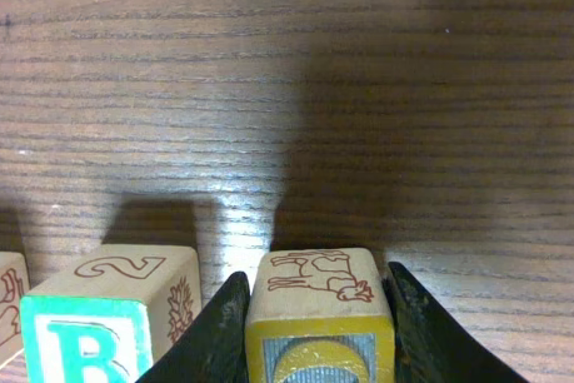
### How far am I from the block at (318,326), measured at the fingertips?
15mm

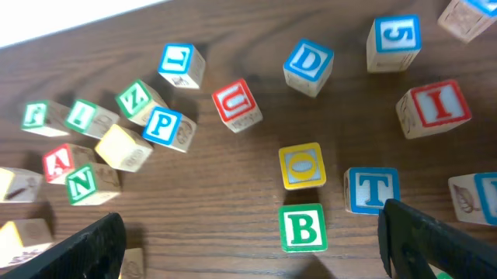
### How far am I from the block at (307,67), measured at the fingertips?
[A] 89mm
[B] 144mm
B

